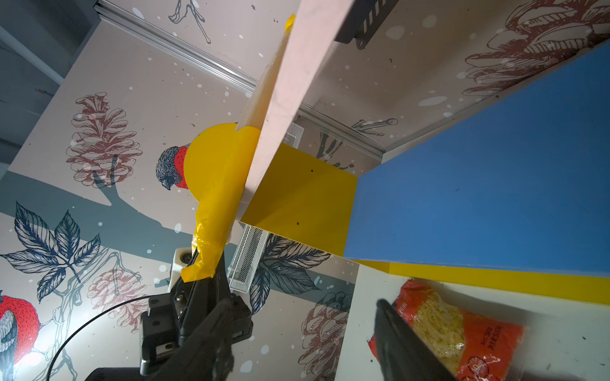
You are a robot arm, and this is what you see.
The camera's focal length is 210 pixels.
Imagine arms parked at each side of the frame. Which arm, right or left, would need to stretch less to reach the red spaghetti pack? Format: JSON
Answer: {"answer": "right"}
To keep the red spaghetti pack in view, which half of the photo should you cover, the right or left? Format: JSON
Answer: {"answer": "left"}
